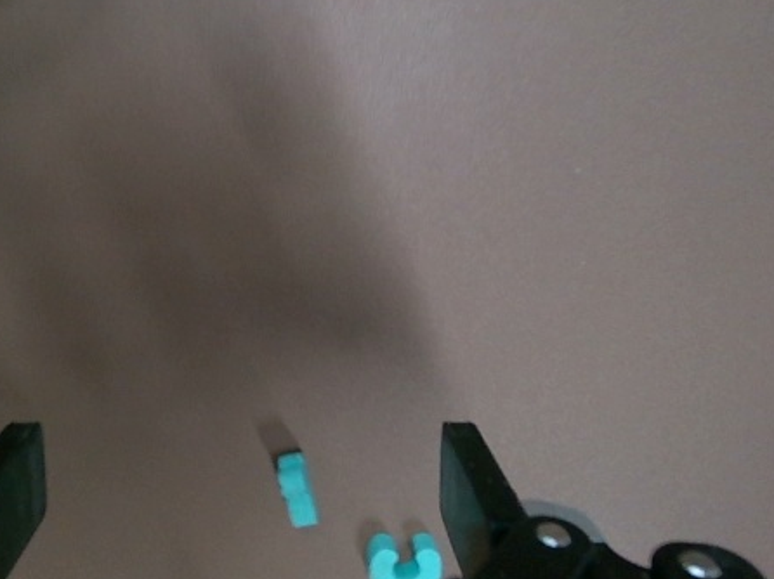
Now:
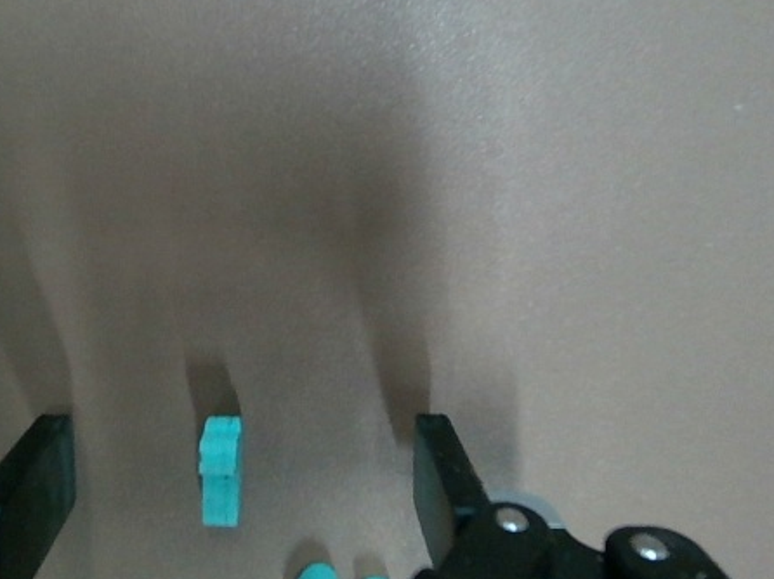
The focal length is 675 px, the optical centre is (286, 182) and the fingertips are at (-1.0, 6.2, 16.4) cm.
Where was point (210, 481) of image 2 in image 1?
[291, 498]
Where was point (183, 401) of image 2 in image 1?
[259, 450]
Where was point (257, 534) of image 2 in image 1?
[332, 524]
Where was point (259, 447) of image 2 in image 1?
[319, 468]
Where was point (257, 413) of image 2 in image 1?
[312, 446]
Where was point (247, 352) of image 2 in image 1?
[295, 410]
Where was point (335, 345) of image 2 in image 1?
[359, 388]
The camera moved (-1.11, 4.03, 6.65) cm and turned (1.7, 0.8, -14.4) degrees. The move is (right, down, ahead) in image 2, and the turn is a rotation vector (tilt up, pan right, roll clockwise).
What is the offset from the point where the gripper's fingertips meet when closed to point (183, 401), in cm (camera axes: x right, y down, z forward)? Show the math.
Same point in image 1: (259, 450)
Lens distortion: small
With the camera's turn undone = (259, 450) rotated by (-1.7, -0.8, 14.4) degrees = (180, 457)
Parallax in y = 457 - 401 = 56 px
Pixels from centre = 457 - 182 = 275 px
Depth = (focal length * move down - pixels from centre * move ahead) / parallax = (675 * 4.03 - 275 * 6.65) / 56 = (2720.25 - 1828.75) / 56 = 891.5 / 56 = 15.9 cm
Right of the camera = (x - centre x) * depth / focal length = (183 - 286) * 15.9 / 675 = -2.4 cm
Down from the camera = (y - centre y) * depth / focal length = (401 - 182) * 15.9 / 675 = 5.2 cm
From the fingertips = (right, down, depth) - fingertips = (-2.4, 5.2, 15.9) - (-1.0, 6.2, 16.4) = (-1.4, -1.0, -0.5) cm
Would closing now pinch that exact spot? maybe
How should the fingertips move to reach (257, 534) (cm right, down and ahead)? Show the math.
Same point in image 1: (332, 524)
Lens distortion: small, but the shift is too small to rely on once the turn is undone
Depth by eye: about 15.9 cm
Right of the camera = (x - centre x) * depth / focal length = (257 - 286) * 15.9 / 675 = -0.7 cm
Down from the camera = (y - centre y) * depth / focal length = (534 - 182) * 15.9 / 675 = 8.3 cm
From the fingertips = (right, down, depth) - fingertips = (-0.7, 8.3, 15.9) - (-1.0, 6.2, 16.4) = (0.3, 2.1, -0.5) cm
Would closing now pinch that exact spot? no
